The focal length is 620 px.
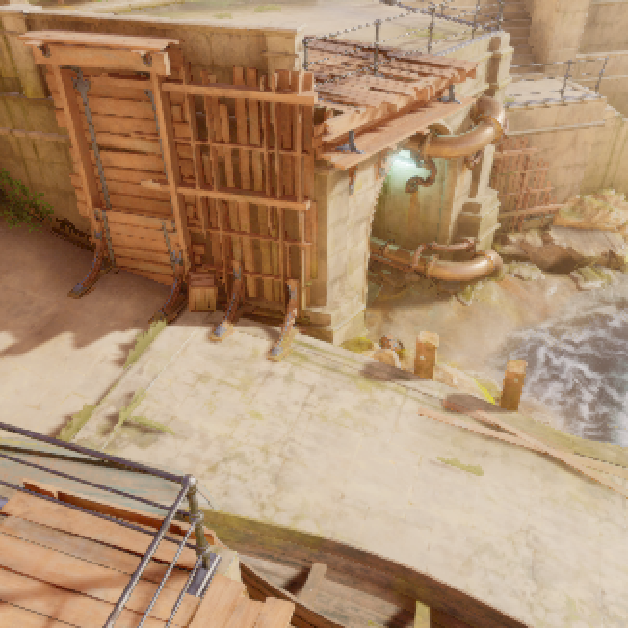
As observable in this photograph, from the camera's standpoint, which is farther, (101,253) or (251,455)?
(101,253)

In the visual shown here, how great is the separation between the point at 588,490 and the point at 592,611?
258 cm

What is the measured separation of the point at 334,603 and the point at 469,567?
234 centimetres

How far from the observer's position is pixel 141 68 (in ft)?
36.5

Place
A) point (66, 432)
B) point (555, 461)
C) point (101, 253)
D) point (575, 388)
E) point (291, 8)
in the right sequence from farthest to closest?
point (291, 8)
point (575, 388)
point (101, 253)
point (555, 461)
point (66, 432)

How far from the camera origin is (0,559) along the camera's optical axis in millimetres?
4285

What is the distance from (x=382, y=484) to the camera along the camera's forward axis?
1033 cm

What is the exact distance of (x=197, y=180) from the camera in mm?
12228

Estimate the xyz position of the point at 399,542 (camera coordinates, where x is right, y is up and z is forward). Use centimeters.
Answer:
(137, -368, 944)

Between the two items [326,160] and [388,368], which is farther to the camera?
[388,368]

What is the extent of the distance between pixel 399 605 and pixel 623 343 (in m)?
12.3

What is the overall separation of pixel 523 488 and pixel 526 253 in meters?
10.5

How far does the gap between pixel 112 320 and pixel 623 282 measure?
15442mm

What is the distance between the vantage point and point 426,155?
1555cm

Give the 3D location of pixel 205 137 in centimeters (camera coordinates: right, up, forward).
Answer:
(-204, 321, 1210)

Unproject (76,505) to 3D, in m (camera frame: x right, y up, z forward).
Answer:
(-1.77, -1.44, 4.44)

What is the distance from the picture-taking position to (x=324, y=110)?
36.8ft

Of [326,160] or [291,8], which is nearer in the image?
[326,160]

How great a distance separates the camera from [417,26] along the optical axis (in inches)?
660

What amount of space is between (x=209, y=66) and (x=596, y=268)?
45.1ft

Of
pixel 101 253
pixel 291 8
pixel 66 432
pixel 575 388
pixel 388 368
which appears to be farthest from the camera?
pixel 291 8

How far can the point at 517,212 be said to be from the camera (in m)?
19.3

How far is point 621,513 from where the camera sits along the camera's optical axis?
1072 cm
